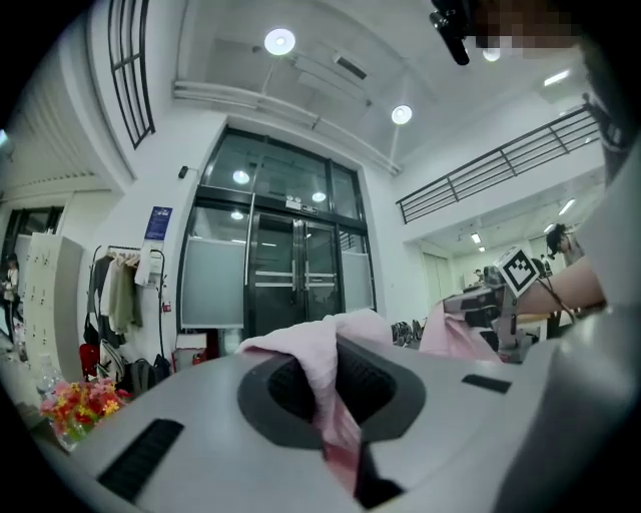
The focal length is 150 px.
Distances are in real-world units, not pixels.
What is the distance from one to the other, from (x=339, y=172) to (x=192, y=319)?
14.237 ft

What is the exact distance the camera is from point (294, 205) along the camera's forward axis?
102.29 inches

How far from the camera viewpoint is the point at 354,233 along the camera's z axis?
11.244 ft

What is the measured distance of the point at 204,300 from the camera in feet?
5.579

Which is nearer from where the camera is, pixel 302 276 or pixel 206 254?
pixel 206 254

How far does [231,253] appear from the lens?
2.020m

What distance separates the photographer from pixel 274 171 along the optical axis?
8.928ft

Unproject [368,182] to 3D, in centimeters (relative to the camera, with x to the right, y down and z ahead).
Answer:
(117.9, -198.8, 364.1)

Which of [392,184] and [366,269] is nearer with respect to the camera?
[366,269]

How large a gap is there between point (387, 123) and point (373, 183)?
5.805ft

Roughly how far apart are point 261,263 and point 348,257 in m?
1.724

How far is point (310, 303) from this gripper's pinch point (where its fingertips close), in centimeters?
243.0

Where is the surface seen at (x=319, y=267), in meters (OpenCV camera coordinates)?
(-0.055, 0.152, 2.684)

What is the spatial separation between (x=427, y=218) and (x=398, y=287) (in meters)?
1.872

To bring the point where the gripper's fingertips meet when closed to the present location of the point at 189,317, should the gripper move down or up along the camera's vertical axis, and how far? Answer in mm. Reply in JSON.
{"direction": "down", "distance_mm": 722}

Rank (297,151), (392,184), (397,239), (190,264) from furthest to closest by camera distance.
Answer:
(392,184) → (397,239) → (297,151) → (190,264)

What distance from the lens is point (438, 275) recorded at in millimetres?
5058

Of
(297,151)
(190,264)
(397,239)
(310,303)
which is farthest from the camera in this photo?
(397,239)

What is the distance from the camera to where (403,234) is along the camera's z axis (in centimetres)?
381.1

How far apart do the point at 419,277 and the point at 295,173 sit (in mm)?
4197

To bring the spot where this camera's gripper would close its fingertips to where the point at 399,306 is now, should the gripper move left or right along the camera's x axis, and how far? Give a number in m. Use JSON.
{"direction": "right", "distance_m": 1.714}

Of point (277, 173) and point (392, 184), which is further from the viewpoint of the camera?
point (392, 184)

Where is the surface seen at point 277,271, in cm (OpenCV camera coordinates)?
(-70.0, 19.5, 228.7)

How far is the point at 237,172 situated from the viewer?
91.46 inches

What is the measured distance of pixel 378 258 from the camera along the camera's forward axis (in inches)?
125.95

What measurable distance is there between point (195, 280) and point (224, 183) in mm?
1643

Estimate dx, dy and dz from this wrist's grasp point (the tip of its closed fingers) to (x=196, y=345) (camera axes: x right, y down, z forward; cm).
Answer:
(-135.0, 87.0, 108.8)
